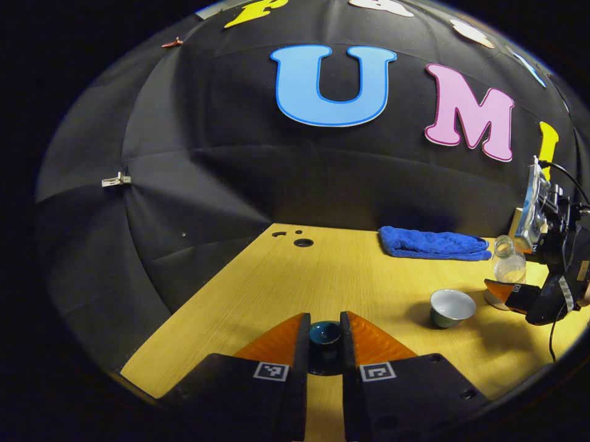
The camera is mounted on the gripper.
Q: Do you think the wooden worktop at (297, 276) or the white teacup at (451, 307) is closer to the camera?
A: The white teacup.
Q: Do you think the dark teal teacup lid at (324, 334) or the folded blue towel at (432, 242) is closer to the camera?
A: The dark teal teacup lid.
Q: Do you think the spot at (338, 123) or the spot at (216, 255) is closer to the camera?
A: The spot at (338, 123).
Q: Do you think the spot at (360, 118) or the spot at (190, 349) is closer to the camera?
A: The spot at (190, 349).
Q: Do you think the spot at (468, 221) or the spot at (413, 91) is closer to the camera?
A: The spot at (413, 91).
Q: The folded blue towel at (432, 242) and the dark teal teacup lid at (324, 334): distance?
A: 56 centimetres.
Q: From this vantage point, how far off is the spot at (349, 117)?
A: 43 centimetres.
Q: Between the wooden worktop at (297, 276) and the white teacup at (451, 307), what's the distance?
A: 30 centimetres.
